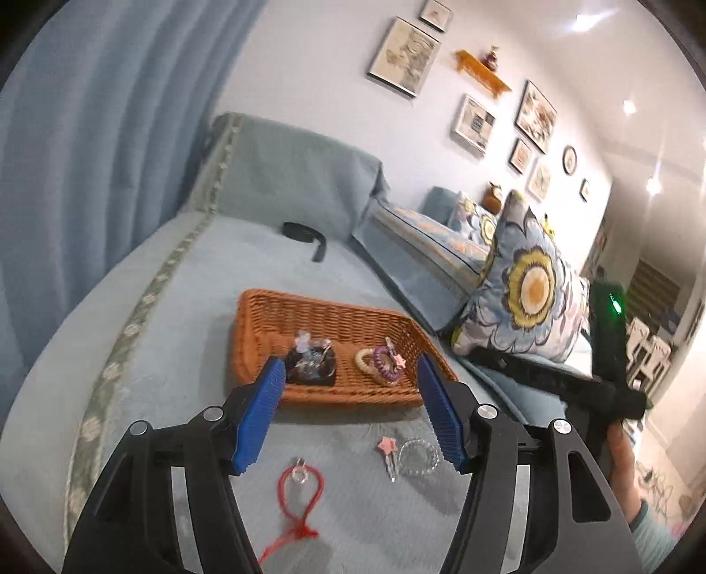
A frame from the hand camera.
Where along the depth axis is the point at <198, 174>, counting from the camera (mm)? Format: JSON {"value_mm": 912}
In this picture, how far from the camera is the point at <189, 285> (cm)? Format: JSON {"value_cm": 44.1}
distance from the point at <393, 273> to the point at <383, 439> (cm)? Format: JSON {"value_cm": 65.4}
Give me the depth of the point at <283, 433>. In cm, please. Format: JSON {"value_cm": 25.6}
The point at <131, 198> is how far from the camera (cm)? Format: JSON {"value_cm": 48.8}
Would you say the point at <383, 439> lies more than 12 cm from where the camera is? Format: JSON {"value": true}
